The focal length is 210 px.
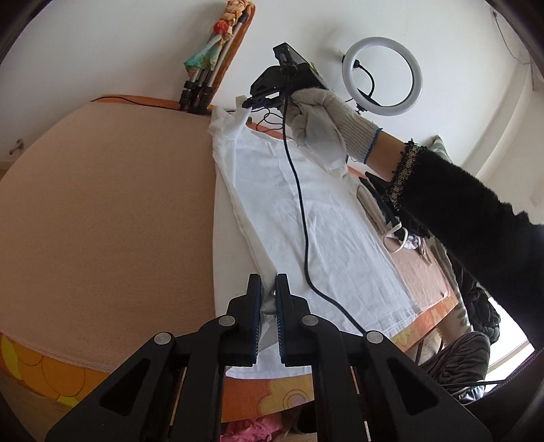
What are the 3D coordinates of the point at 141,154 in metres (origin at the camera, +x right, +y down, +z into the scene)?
(-0.187, -0.105, 0.254)

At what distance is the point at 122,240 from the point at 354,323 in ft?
0.867

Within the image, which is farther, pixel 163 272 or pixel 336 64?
pixel 336 64

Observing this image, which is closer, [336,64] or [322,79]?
[322,79]

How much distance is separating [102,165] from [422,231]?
0.749 meters

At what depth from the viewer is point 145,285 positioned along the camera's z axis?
0.148 meters

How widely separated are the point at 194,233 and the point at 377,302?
261 mm

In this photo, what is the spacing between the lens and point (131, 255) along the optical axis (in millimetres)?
157

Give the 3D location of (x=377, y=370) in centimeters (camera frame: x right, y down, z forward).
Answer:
(3.5, 4.6, 4.8)

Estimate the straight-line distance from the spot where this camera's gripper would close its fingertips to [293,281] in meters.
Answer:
0.096

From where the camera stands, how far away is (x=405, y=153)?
0.207 meters

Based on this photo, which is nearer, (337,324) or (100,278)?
(100,278)

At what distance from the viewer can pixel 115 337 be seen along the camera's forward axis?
10.7cm

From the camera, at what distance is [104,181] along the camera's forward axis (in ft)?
0.629

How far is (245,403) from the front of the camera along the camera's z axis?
0.378 ft

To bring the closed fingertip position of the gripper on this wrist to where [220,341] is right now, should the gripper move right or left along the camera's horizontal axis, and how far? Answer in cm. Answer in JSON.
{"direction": "left", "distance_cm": 1.7}

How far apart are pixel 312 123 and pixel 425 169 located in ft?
0.525

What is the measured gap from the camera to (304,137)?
273 millimetres

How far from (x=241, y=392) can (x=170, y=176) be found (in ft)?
0.840

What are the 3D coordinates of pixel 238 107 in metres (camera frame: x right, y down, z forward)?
(-0.061, -0.242, 0.373)

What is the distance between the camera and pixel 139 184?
0.709 ft

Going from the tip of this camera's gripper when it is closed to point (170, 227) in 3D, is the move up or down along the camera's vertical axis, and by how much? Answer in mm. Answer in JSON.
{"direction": "up", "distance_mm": 34}

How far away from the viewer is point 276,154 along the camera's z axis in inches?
17.57

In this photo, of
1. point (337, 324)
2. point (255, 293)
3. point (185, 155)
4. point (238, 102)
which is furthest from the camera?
point (238, 102)

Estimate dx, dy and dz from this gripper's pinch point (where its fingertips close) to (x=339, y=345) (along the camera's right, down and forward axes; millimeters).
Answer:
(26, 8, -67)

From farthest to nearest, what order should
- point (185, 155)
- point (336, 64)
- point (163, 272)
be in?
point (336, 64) → point (185, 155) → point (163, 272)

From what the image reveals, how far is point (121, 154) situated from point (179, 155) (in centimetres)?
9.4
